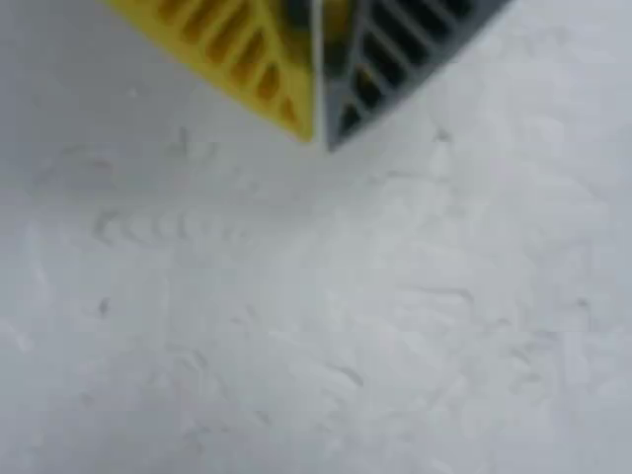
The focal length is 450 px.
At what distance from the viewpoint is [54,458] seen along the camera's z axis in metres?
0.144

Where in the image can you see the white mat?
(316, 327)

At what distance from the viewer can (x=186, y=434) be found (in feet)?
0.484

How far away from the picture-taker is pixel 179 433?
5.82 inches
